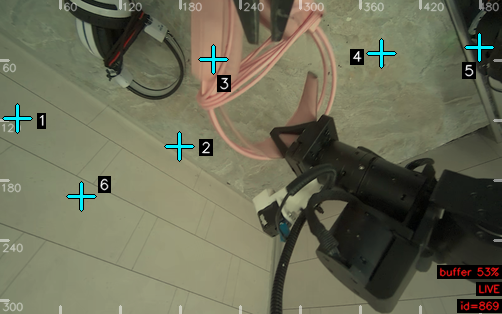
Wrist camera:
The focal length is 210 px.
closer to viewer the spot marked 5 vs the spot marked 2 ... The spot marked 5
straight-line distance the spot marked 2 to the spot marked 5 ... 75.8 centimeters
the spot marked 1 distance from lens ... 50.7 centimeters
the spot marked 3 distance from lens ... 19.8 centimeters
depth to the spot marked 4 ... 40.7 centimeters
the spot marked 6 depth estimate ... 52.7 centimeters
